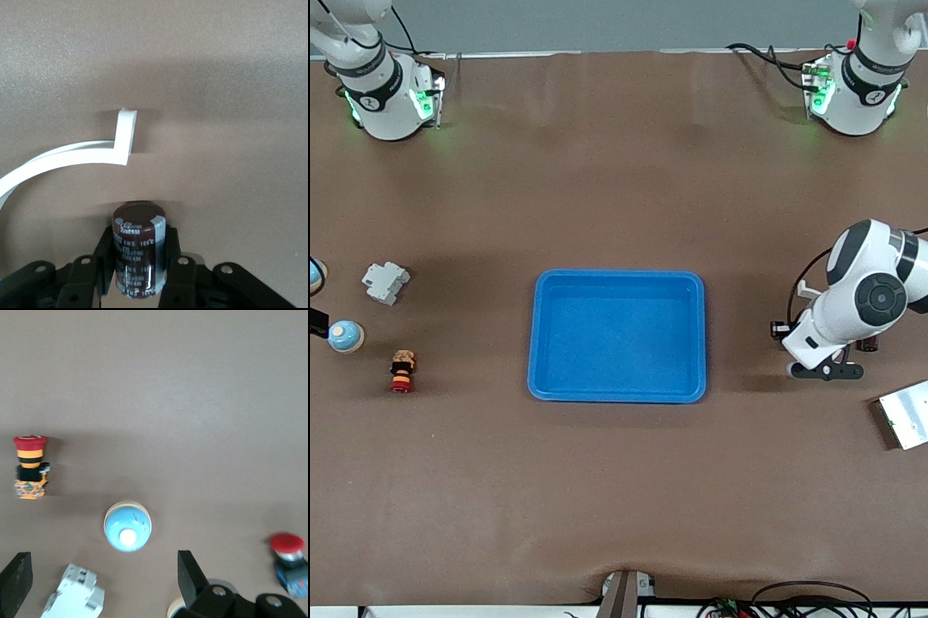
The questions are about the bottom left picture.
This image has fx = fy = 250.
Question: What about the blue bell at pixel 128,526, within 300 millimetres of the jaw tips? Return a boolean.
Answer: true

